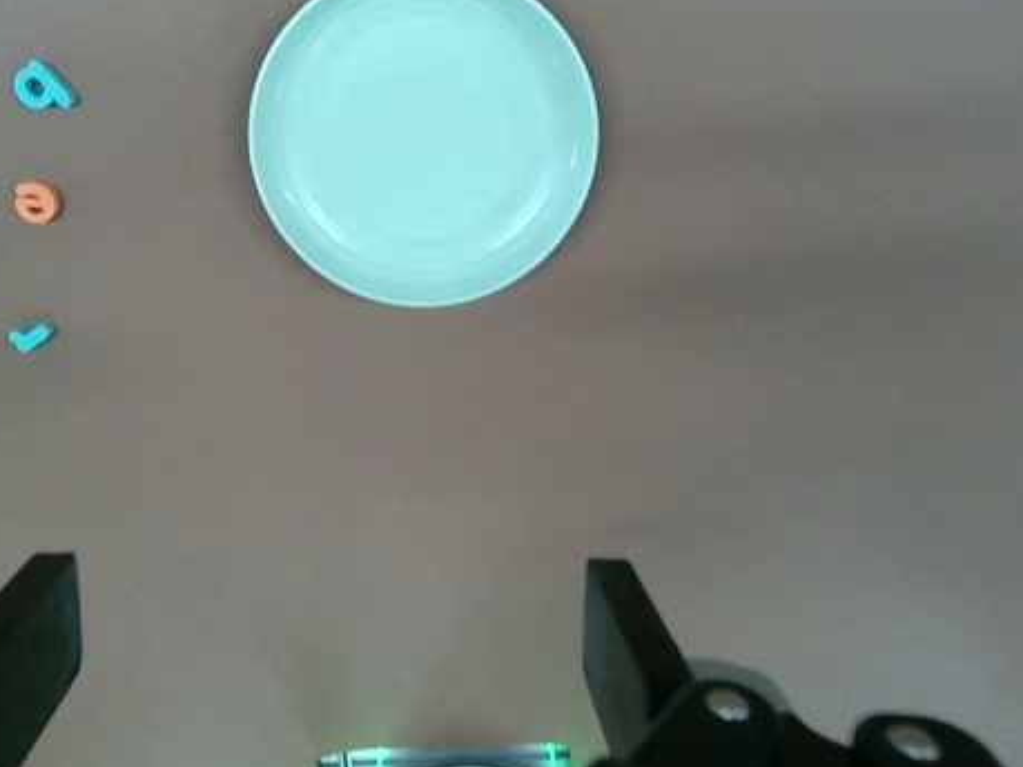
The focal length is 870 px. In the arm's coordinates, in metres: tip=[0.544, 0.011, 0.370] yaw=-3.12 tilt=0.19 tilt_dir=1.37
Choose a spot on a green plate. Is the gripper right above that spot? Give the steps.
Green plate: pixel (424, 137)
Spot straight below the gripper: (398, 182)
Error right in the picture: about 0.016 m
Error up in the picture: about 0.028 m
Picture right, in the arm's axes = (cos(yaw), sin(yaw)) = (cos(-3.12), sin(-3.12)) = (-1.000, -0.022)
Picture up, in the arm's axes = (-sin(yaw), cos(yaw)) = (0.022, -1.000)
Move = error right * picture right + error up * picture up = 0.016 * (-1.000, -0.022) + 0.028 * (0.022, -1.000) = (-0.015, -0.028) m
Goal = tip + move = (0.544, 0.011) + (-0.015, -0.028) = (0.529, -0.017) m
Distance to move = sqrt((-0.015)^2 + (-0.028)^2) = 0.032 m
Lined up (within 0.02 m)? 0.032 >= 0.02, so no
